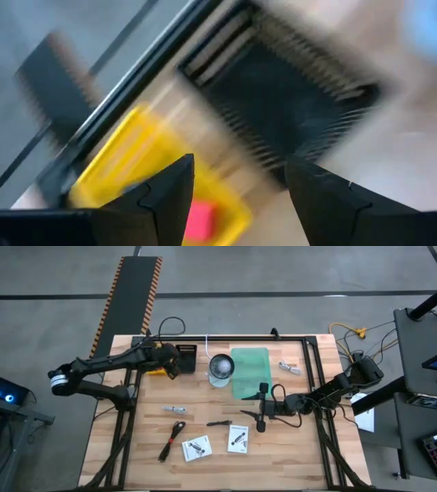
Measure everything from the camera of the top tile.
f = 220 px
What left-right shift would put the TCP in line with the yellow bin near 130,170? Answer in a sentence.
Relative to the jaws, the side-to-side position of the yellow bin near 130,170 is 12.0 cm to the left.
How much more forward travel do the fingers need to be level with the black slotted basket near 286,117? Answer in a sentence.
Counting only the direction the gripper points, the black slotted basket near 286,117 is ahead of the jaw tips by 12.3 cm.
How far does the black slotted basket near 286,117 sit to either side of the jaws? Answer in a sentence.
Centering the tool tip on the black slotted basket near 286,117 calls for a sideways translation of 5.9 cm to the right.
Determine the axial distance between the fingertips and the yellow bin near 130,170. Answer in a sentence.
Along where the gripper points, the separation between its tips and the yellow bin near 130,170 is 13.6 cm.
